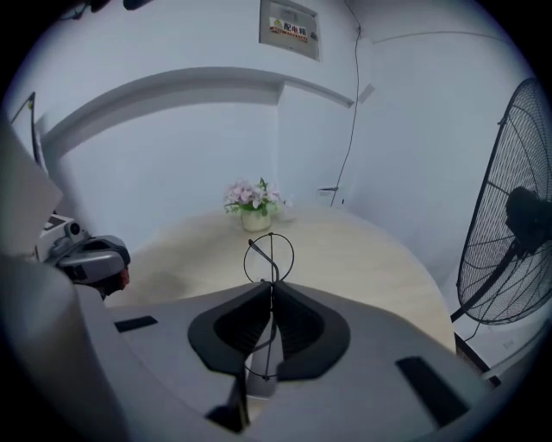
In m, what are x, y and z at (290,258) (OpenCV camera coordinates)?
(0.037, 0.106, 0.343)

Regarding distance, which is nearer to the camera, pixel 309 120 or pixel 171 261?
pixel 171 261

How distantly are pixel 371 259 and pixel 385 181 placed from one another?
0.969 meters

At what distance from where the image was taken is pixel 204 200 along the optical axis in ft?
2.831

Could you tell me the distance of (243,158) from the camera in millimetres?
855

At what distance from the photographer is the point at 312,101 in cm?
75.7

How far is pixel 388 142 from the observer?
2.519 ft

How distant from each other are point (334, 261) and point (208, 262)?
34.8cm

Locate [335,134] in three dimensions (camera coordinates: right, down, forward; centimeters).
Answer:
(51.1, -74.3, 96.6)

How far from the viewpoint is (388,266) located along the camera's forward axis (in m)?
0.295

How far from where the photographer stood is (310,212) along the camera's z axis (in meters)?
0.579

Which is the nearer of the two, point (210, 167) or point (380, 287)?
point (380, 287)

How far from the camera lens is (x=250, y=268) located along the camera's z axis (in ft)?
1.033

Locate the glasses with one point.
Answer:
(269, 256)

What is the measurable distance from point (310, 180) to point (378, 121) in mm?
806

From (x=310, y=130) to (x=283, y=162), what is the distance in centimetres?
34.0

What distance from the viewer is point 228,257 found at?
1.147 feet
